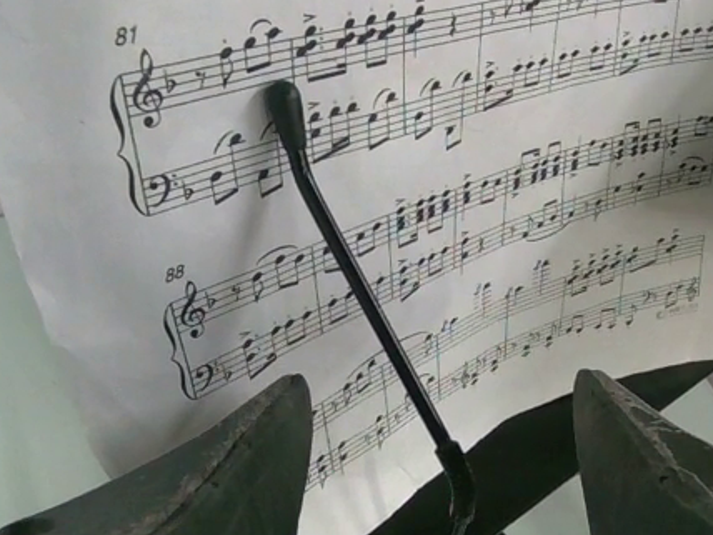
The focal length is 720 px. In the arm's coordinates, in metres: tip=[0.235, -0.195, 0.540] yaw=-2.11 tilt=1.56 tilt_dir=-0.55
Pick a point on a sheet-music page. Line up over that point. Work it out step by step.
Sheet-music page: pixel (517, 39)
Where the gripper would land: (422, 409)
Gap right in the picture: about 0.005 m
Gap up in the picture: about 0.069 m
Picture right, in the arm's axes = (cos(yaw), sin(yaw)) = (cos(-2.11), sin(-2.11)) = (-0.513, -0.858)
Picture up, in the arm's axes = (-sin(yaw), cos(yaw)) = (0.858, -0.513)
Move = gap right * picture right + gap up * picture up = 0.005 * (-0.513, -0.858) + 0.069 * (0.858, -0.513) = (0.057, -0.040) m
Target = tip + move = (0.235, -0.195) + (0.057, -0.040) = (0.292, -0.235) m
Distance to move = sqrt(0.057^2 + (-0.040)^2) = 0.070 m
Lined up before moving (within 0.02 m)? 0.070 >= 0.02, so no
